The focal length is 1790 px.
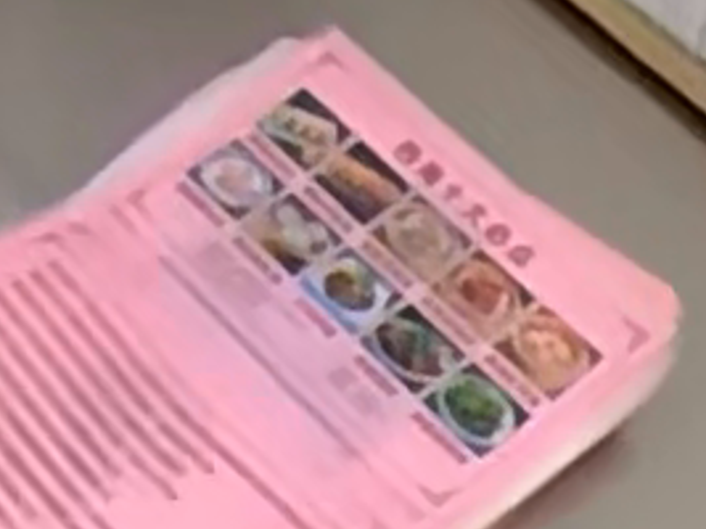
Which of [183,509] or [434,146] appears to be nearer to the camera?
[183,509]

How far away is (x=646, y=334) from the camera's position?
40.7 cm

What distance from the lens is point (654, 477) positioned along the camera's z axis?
1.768ft

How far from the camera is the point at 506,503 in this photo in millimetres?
386

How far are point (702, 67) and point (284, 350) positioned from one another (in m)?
0.14

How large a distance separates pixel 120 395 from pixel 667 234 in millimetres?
184

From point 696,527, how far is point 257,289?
0.600ft

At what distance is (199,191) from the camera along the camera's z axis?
0.43 meters

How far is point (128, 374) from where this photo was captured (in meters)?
0.40

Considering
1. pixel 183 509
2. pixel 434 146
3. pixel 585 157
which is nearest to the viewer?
pixel 183 509

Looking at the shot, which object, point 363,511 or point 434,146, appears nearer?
point 363,511

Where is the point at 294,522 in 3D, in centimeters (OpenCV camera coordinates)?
(-1.2, 5.5, 37.7)

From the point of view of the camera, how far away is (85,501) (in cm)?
37.4

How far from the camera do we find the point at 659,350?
405 mm

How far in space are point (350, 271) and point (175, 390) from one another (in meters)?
0.05

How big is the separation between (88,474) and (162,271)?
0.06 metres

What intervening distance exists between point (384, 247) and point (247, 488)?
0.07m

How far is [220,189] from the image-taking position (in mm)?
434

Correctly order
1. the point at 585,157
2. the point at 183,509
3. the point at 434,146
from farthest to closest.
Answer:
the point at 585,157 > the point at 434,146 > the point at 183,509

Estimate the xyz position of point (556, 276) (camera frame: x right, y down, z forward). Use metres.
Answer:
(0.047, 0.003, 0.418)

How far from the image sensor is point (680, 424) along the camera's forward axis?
0.53 metres

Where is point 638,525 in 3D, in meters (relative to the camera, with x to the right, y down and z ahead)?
(0.087, 0.079, 0.545)

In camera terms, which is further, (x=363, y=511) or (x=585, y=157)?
(x=585, y=157)
